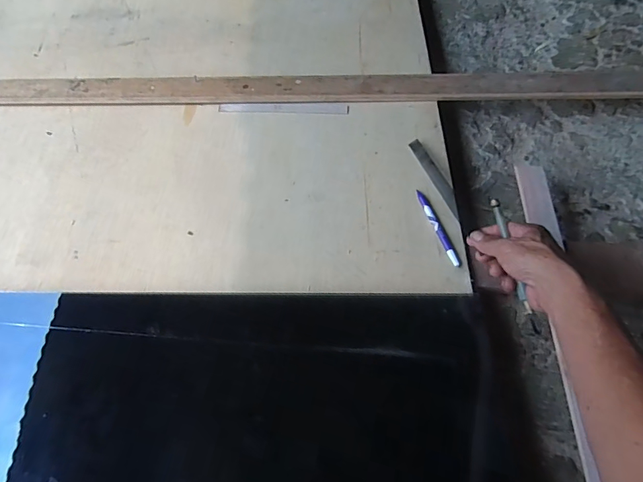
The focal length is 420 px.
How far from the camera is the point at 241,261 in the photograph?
2.019 feet

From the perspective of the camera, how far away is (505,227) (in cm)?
54.1

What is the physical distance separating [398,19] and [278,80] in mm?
289

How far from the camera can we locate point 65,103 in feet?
2.394

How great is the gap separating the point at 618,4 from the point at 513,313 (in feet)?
2.437

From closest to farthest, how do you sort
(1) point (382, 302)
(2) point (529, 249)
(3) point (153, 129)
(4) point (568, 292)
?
1. (4) point (568, 292)
2. (2) point (529, 249)
3. (1) point (382, 302)
4. (3) point (153, 129)

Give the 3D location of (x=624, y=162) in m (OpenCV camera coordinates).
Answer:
(0.497, -0.134, 0.735)

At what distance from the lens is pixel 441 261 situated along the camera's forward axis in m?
0.610

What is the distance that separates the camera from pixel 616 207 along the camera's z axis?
707mm

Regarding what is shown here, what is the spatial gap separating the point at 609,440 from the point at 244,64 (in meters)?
0.745

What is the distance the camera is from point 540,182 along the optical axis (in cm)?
65.7

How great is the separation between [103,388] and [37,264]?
0.772 feet

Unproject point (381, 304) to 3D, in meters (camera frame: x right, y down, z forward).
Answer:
(0.072, 0.077, 0.549)

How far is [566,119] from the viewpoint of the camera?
0.782m

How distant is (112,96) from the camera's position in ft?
2.407

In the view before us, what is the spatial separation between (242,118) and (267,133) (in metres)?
0.057

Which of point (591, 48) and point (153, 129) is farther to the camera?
point (591, 48)

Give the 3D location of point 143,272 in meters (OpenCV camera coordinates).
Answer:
(-0.263, 0.044, 0.609)

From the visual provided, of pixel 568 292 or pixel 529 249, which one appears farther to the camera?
pixel 529 249

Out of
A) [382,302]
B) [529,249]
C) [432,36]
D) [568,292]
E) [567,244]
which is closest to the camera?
[568,292]

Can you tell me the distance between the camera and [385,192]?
0.658 meters

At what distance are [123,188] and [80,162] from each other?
0.328 ft
